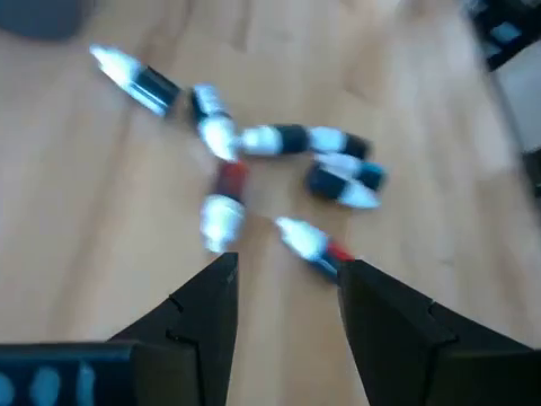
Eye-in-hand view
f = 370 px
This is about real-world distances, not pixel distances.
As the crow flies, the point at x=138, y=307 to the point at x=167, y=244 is 0.04 m.
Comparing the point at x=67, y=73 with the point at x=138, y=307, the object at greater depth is the point at x=67, y=73.
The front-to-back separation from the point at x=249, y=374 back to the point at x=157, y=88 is 0.04 m.
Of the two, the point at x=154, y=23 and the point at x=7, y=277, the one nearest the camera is the point at x=7, y=277.
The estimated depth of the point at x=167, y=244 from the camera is 0.19 m.
